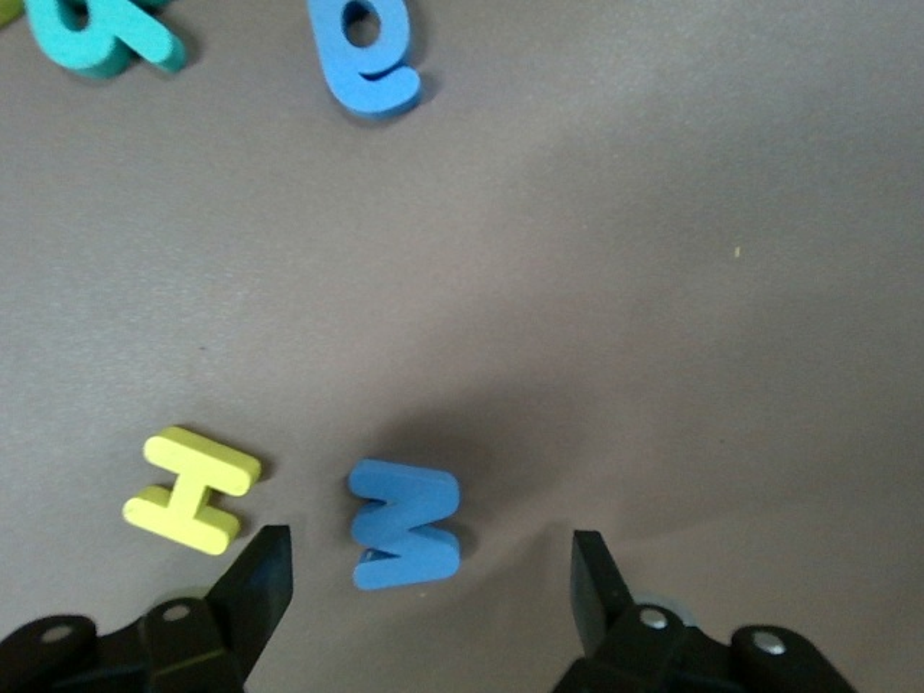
is the robot hand on the right or left of the small blue letter seen at <370, 80> in this shot? Return JSON.
Answer: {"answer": "right"}
The small blue letter seen at <370, 80> remains still. In the picture, must the blue zigzag letter seen at <409, 552> travel down or up to get to it? Return JSON.
Answer: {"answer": "up"}
